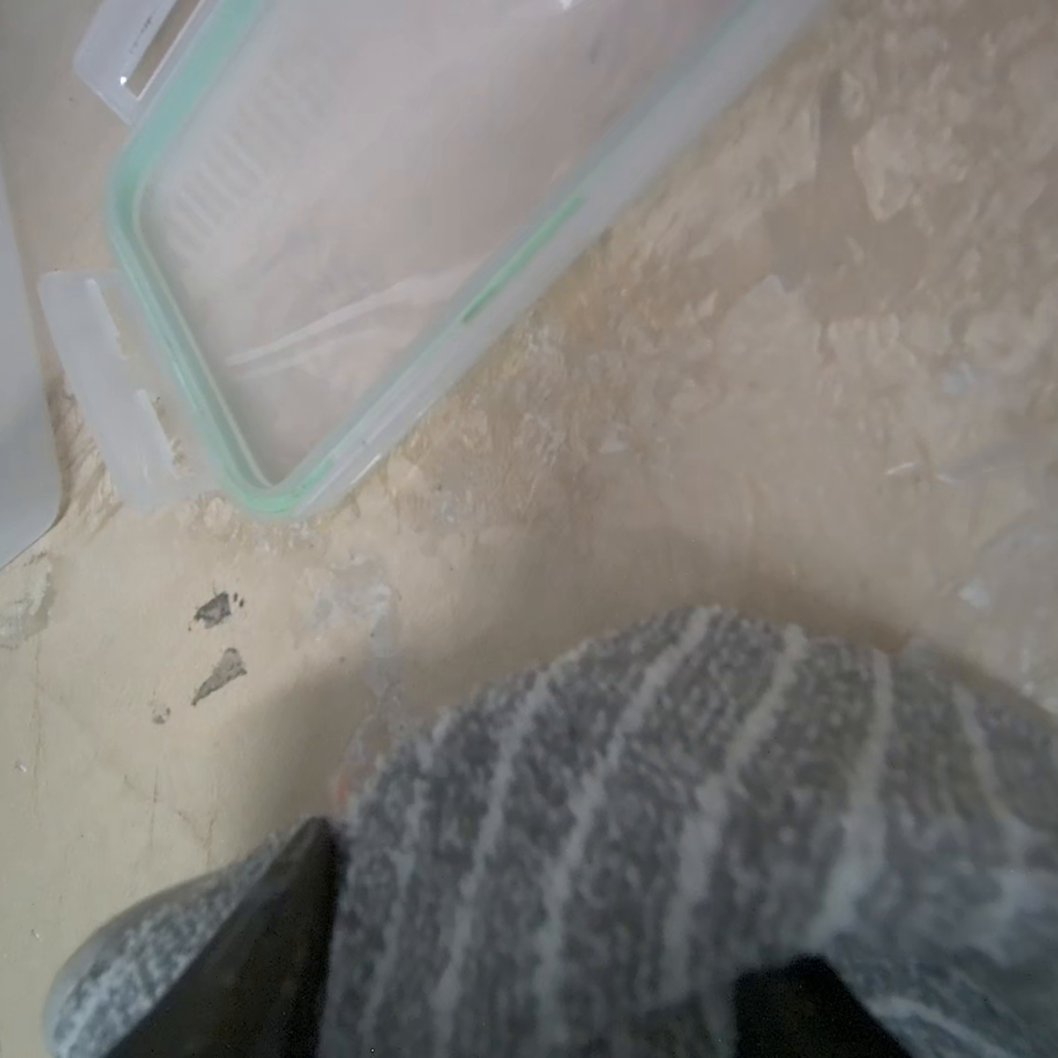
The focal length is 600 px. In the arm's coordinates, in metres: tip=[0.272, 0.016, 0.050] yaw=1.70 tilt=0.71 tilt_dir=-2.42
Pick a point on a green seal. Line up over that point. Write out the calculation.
Green seal: at (355, 231)
Where the gripper would land: (511, 863)
Gap right in the picture: about -0.064 m
Gap up in the picture: about 0.132 m
Picture right, in the arm's axes = (cos(yaw), sin(yaw)) = (cos(1.70), sin(1.70)) = (-0.129, 0.992)
Picture up, in the arm's axes = (-sin(yaw), cos(yaw)) = (-0.992, -0.129)
Move = gap right * picture right + gap up * picture up = -0.064 * (-0.129, 0.992) + 0.132 * (-0.992, -0.129) = (-0.123, -0.081) m
Goal = tip + move = (0.272, 0.016) + (-0.123, -0.081) = (0.149, -0.065) m
Length of the move = sqrt((-0.123)^2 + (-0.081)^2) = 0.147 m
Already lined up (within 0.02 m)? 0.147 >= 0.02, so no
